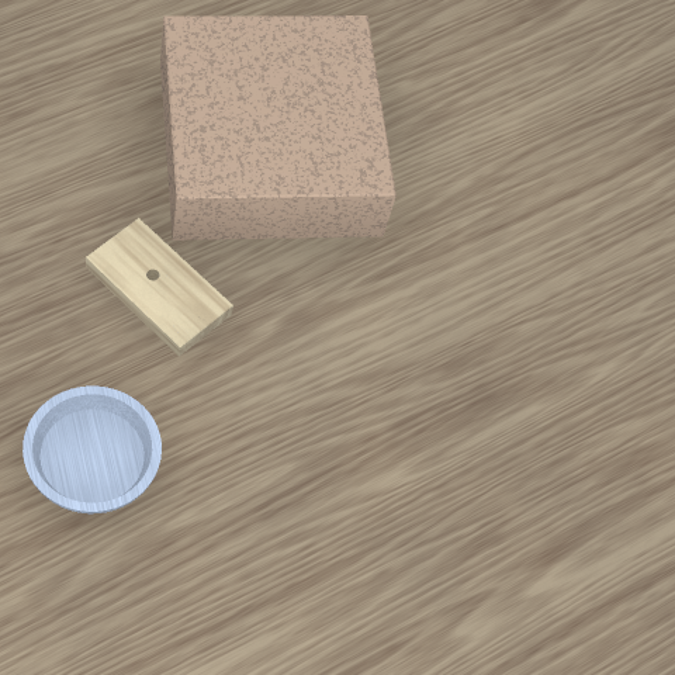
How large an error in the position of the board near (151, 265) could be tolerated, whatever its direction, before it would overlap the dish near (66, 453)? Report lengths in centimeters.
Roughly 3 cm
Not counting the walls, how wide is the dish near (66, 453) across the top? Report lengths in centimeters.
Roughly 5 cm
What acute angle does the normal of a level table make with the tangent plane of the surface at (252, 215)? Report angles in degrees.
Roughly 0 deg
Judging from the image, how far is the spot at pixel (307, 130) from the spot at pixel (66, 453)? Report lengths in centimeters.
Roughly 18 cm
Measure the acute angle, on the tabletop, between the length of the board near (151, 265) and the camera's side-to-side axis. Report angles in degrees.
Roughly 44 deg
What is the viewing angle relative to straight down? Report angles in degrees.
Roughly 31 deg
